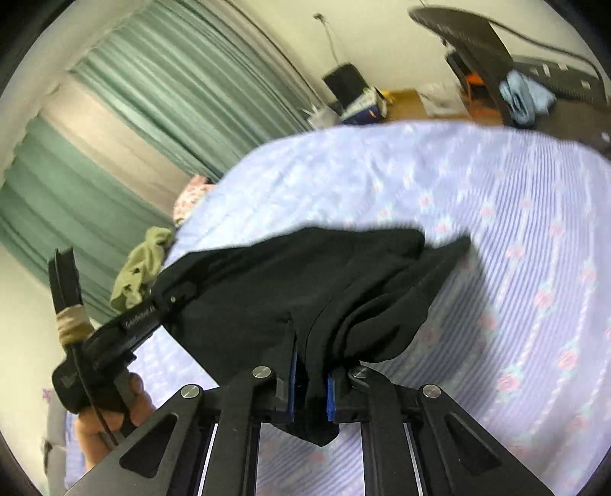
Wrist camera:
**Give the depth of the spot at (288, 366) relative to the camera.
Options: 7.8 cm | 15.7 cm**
7.8 cm

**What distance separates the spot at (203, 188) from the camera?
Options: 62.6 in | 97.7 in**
62.6 in

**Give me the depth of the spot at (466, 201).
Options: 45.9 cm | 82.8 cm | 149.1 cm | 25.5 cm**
25.5 cm

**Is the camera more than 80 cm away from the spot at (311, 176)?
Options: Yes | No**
No

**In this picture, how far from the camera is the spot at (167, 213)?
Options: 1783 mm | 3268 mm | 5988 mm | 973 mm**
1783 mm

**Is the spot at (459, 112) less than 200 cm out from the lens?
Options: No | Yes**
Yes

